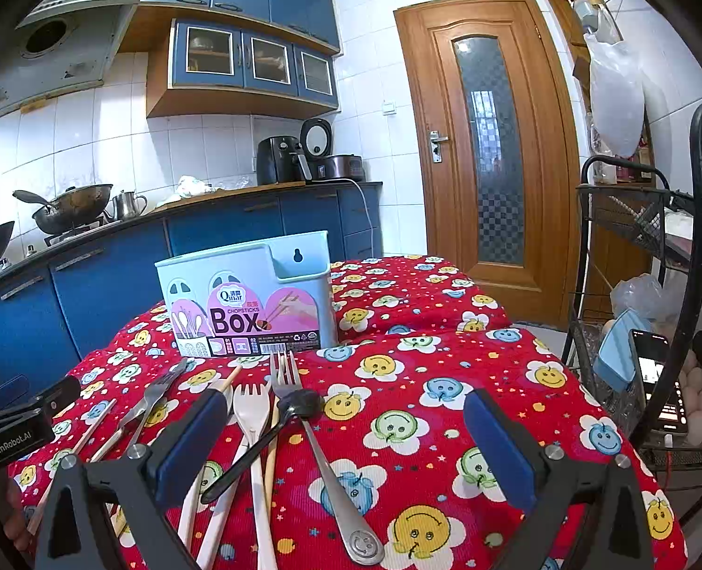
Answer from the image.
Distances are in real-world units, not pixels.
- point-to-point distance pixel <312, 124>–pixel <324, 420>: 172 centimetres
- more distant of pixel <287, 457> / pixel <312, 124>: pixel <312, 124>
- pixel <414, 532> vs pixel <223, 362> nearer: pixel <414, 532>
- farther target (pixel <363, 246>, pixel <332, 420>): pixel <363, 246>
- depth of pixel <324, 420>: 17 centimetres
